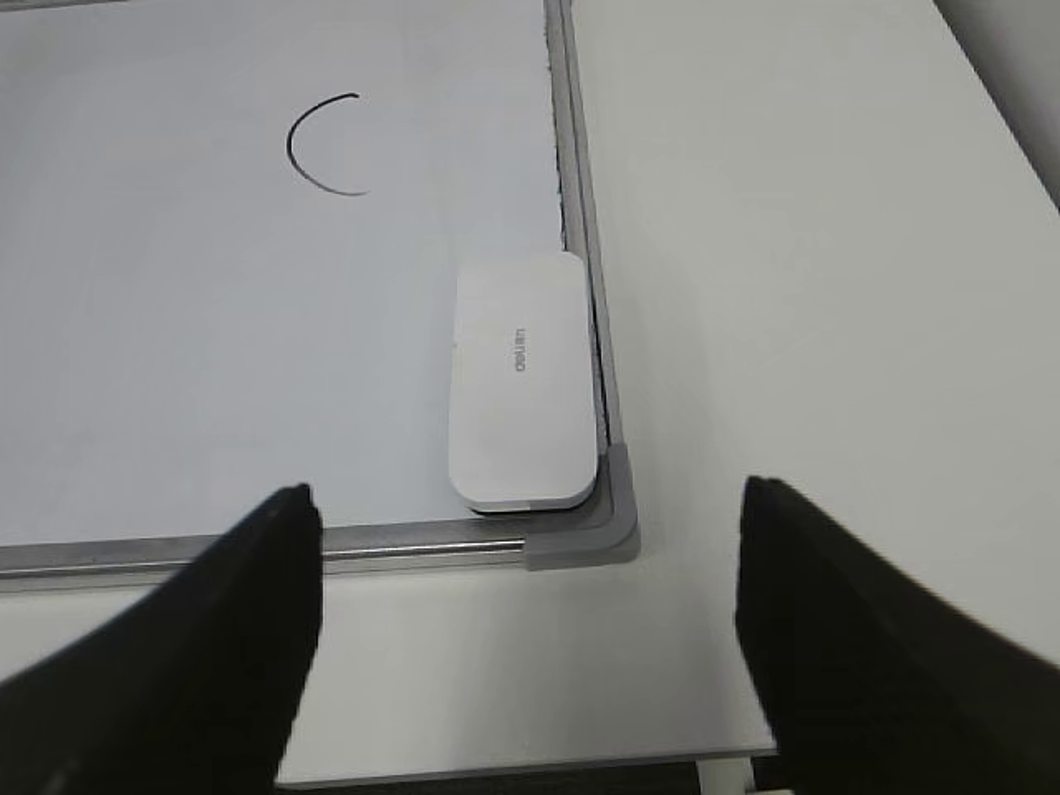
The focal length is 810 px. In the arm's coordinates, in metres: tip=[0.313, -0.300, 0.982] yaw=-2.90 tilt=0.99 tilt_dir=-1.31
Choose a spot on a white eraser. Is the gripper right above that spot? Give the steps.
White eraser: pixel (520, 398)
Going straight down, the gripper lands at: (537, 742)
Gap right in the image ≈ -0.004 m
Gap up in the image ≈ 0.130 m
Image right, in the arm's axes = (cos(yaw), sin(yaw)) = (cos(-2.90), sin(-2.90)) = (-0.971, -0.239)
Image up, in the arm's axes = (-sin(yaw), cos(yaw)) = (0.239, -0.971)
Move = gap right × image right + gap up × image up = -0.004 × (-0.971, -0.239) + 0.130 × (0.239, -0.971) = (0.035, -0.125) m
Goal = tip + move = (0.313, -0.300) + (0.035, -0.125) = (0.348, -0.425) m
Length of the move = √(0.035² + (-0.125)²) = 0.130 m
Lined up (within 0.02 m)? 0.130 ≥ 0.02, so no
